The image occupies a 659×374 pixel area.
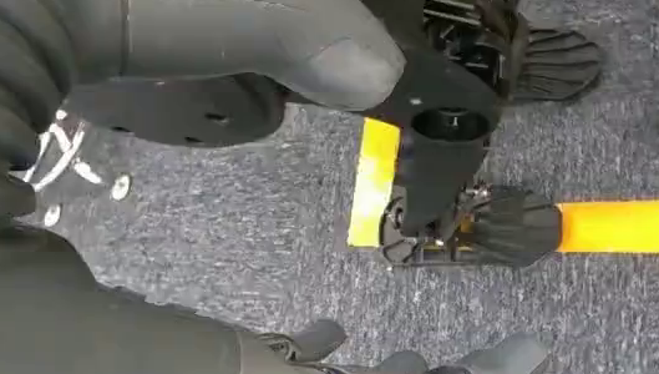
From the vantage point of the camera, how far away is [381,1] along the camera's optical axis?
0.25 meters

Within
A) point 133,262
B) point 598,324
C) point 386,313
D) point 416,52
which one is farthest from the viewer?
point 133,262

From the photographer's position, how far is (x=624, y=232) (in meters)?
0.58

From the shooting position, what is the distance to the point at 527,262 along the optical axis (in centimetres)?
62.2

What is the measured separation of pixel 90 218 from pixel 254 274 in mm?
445

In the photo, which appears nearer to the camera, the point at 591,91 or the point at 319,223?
the point at 591,91

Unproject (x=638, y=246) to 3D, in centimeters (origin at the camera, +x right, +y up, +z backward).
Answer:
(35.2, -6.7, -56.9)

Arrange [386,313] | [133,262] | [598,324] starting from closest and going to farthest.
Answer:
[598,324] → [386,313] → [133,262]

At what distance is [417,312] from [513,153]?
0.800ft

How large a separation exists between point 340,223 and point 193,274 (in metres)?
0.29

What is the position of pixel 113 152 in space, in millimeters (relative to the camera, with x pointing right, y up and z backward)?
(-427, 67, -1159)

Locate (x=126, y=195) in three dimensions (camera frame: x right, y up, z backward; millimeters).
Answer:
(-384, -18, -1098)

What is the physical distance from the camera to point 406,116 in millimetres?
318

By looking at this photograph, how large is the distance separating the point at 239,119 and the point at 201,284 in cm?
73.6

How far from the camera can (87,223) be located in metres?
1.14

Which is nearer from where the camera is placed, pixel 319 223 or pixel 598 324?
pixel 598 324

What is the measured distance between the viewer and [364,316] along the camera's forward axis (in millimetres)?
738

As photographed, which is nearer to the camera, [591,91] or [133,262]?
[591,91]

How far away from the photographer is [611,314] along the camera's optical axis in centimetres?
56.4

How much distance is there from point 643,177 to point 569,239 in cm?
11.2

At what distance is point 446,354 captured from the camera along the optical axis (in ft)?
2.15

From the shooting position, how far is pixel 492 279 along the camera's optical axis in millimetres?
652

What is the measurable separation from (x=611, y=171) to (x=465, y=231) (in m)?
0.19
